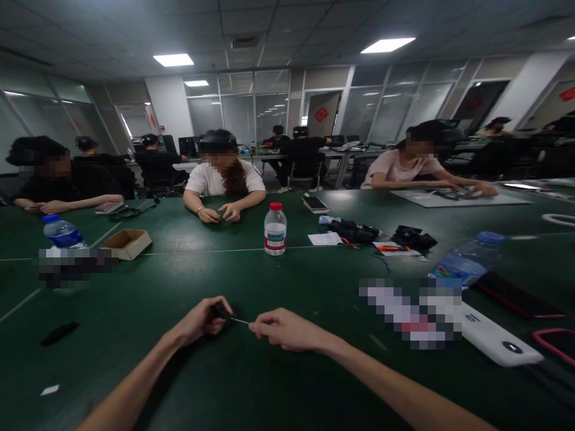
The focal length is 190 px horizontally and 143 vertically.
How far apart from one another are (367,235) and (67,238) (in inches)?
36.53

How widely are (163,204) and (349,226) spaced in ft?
3.038

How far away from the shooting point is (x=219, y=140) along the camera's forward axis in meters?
0.867

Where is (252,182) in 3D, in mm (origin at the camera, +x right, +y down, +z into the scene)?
(-197, -247, 1064)

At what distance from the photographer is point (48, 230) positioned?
0.387 metres

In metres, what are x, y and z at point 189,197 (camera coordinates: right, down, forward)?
(-0.525, -0.134, 0.949)

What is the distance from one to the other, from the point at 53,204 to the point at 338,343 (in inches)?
60.44

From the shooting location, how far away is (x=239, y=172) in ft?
3.368

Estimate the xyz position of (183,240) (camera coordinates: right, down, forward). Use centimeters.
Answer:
(-39.9, 12.8, 67.0)

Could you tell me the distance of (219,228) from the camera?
0.778m

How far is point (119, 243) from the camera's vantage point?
607 mm

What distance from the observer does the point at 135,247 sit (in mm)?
546

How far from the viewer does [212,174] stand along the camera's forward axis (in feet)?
3.492

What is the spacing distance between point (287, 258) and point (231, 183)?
67.5cm

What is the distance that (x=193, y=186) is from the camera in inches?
39.85

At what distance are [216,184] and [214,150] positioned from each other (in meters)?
0.282

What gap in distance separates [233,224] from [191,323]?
21.74 inches

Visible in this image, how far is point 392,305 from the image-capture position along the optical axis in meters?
0.470
